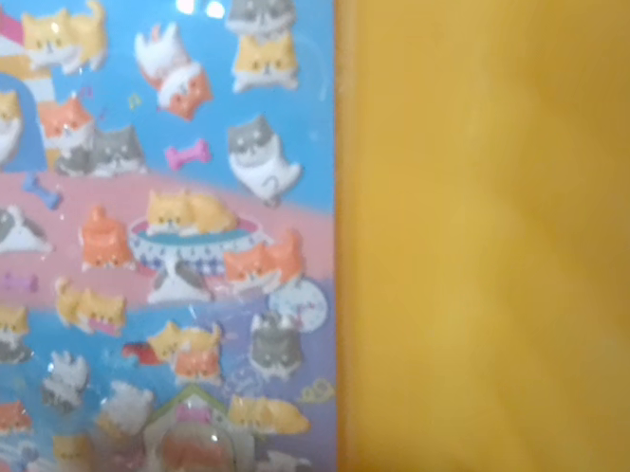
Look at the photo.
From the lens, pixel (305,267) is about 0.11 m away.
The estimated depth of pixel (340,222) from the camera is 0.11 m.
Of pixel (439,375) and pixel (213,58), the lower depth value goes to pixel (213,58).
